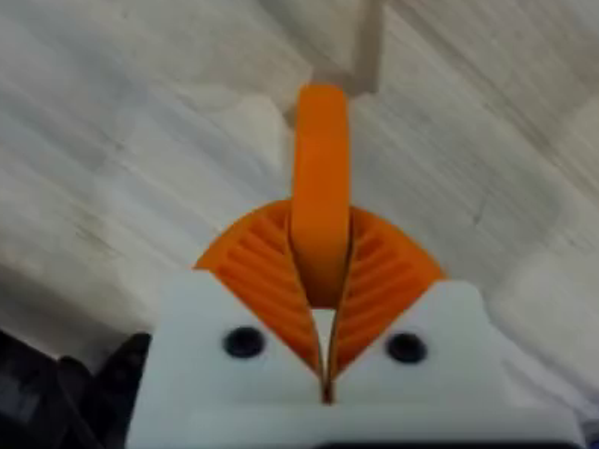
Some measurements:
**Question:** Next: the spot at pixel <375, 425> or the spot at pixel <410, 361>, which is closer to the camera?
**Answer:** The spot at pixel <375, 425> is nearer.

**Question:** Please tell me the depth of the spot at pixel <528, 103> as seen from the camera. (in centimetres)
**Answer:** Roughly 24.3 cm from the viewpoint.

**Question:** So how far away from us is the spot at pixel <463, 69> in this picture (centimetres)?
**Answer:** 23.6 cm or so.

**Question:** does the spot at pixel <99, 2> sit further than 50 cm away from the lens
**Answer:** No

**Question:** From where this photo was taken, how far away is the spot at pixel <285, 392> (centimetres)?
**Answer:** The depth is 13.4 cm.

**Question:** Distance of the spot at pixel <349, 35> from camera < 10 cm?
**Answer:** No

